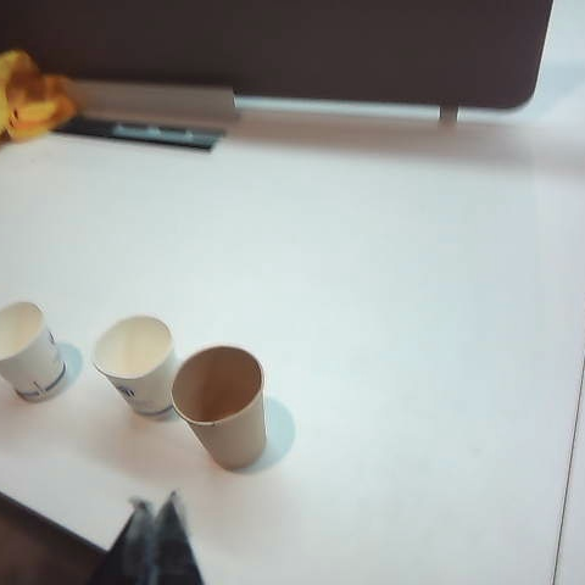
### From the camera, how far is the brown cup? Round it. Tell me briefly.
0.49m, roughly.

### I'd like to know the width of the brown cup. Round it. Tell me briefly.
About 0.07m across.

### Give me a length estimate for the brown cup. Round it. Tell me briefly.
Around 0.10m long.

